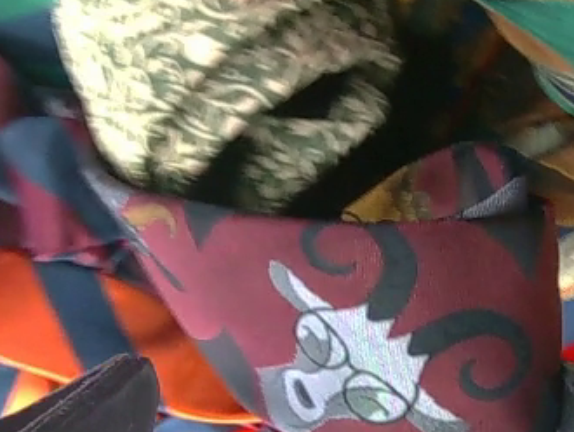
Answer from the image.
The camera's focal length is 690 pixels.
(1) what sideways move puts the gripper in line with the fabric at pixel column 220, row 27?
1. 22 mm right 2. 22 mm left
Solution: 2
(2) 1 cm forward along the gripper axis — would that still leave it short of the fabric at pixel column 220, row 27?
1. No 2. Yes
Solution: 2
